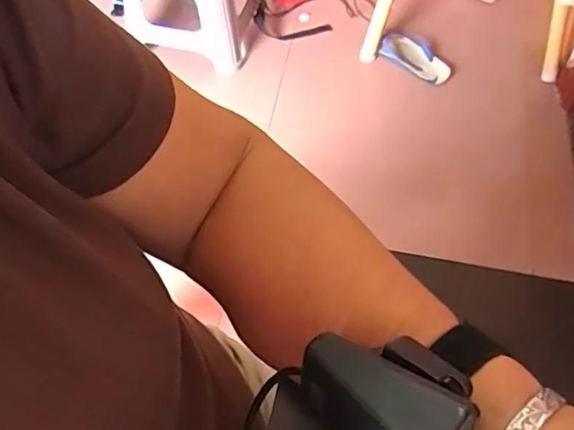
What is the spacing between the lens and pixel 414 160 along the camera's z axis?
1.65 m

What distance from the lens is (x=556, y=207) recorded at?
1.43m

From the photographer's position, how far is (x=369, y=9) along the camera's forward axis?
1620 mm

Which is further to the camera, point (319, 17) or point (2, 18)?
point (319, 17)

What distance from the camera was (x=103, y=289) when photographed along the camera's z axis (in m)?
0.21

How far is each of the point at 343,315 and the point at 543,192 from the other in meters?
1.36

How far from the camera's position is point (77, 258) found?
207 mm

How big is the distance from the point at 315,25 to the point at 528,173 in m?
0.70

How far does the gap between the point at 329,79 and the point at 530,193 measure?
0.63m

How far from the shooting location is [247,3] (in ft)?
5.09

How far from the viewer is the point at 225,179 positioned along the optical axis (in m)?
0.30

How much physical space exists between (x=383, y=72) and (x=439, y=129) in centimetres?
21.6

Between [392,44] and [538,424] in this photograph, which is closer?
[538,424]

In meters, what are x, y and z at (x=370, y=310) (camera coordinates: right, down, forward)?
(0.037, 0.042, 0.255)

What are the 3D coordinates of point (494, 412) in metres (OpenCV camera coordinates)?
(0.076, 0.073, 0.213)

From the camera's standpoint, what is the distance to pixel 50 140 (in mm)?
213

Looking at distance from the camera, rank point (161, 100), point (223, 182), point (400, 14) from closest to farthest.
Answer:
point (161, 100)
point (223, 182)
point (400, 14)

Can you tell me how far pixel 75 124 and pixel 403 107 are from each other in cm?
145.6

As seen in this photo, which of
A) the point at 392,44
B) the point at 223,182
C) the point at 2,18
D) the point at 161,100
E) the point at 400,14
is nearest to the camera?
the point at 2,18

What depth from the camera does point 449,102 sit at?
4.982ft

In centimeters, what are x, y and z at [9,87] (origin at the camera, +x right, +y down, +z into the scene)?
(-9.4, -4.3, 19.5)

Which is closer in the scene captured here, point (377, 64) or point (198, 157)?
point (198, 157)

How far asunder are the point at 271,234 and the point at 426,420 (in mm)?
123
